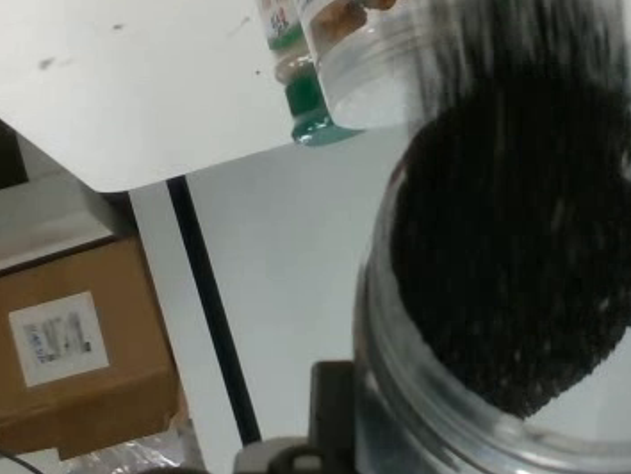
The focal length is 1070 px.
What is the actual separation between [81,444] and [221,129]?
66.8 cm

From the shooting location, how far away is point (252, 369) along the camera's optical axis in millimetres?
1165

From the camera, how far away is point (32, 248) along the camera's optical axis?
4.202 ft

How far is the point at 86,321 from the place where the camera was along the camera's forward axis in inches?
52.24

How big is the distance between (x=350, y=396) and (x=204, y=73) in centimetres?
48.6

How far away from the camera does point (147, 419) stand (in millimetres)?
1288

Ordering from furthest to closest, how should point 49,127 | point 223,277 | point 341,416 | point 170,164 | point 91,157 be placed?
1. point 223,277
2. point 170,164
3. point 91,157
4. point 49,127
5. point 341,416

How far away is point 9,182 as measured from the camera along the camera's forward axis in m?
1.488

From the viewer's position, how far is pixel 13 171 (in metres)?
1.483

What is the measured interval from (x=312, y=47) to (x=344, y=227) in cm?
79.6

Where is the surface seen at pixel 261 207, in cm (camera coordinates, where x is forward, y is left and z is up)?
(118.1, 5.9, 3.2)

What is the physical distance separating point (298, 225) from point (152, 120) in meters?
0.491

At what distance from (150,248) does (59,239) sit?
14.5 cm

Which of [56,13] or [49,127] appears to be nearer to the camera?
[56,13]

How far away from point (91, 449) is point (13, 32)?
2.833 ft

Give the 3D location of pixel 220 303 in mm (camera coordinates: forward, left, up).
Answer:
(950, 84, -59)

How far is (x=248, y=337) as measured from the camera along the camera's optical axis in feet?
3.844

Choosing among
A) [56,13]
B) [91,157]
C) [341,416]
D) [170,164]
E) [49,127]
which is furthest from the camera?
[170,164]

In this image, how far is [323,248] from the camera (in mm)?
1156

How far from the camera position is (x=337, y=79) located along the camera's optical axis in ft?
1.129

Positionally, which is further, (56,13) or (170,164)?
(170,164)

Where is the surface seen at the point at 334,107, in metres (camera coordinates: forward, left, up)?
(0.353, -0.006, 0.042)
